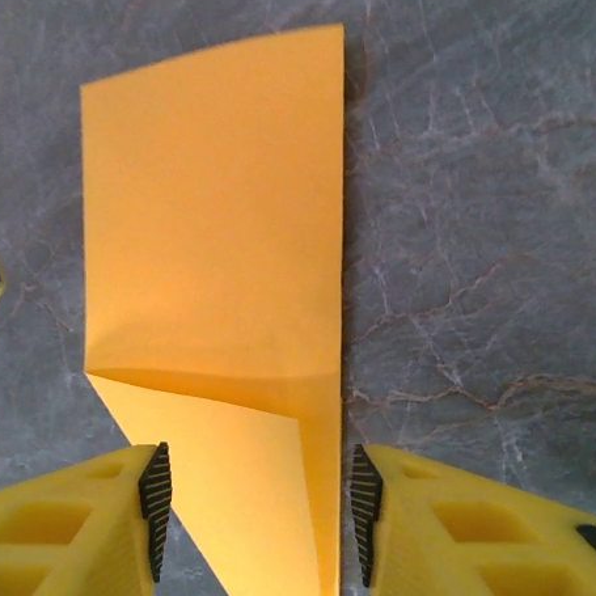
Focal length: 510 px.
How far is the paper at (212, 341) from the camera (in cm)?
15.7
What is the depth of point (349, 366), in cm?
13.4
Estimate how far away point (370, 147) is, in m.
0.131
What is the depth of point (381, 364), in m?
0.128
